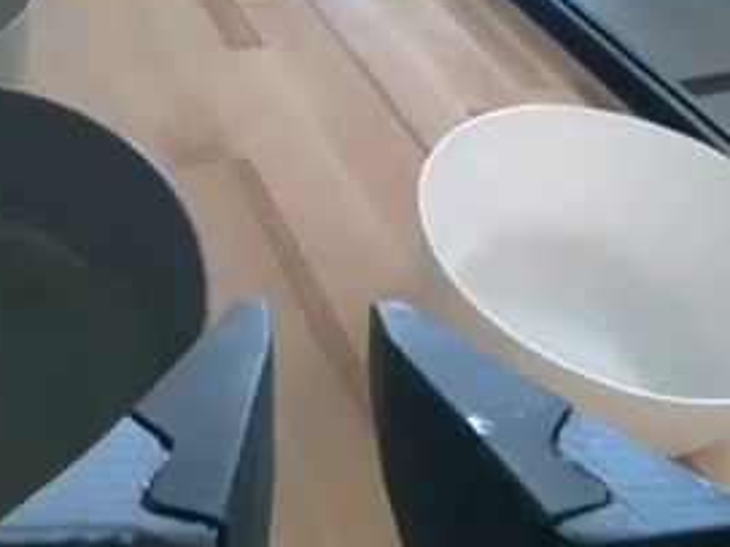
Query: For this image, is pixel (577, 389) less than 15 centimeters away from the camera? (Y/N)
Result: N
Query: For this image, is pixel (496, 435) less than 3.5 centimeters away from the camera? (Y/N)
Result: N
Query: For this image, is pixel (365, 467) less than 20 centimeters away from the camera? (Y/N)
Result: N
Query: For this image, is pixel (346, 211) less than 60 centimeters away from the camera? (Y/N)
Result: Y
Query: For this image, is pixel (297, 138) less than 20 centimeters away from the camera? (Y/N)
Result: N
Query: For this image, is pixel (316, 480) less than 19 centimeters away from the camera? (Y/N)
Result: N
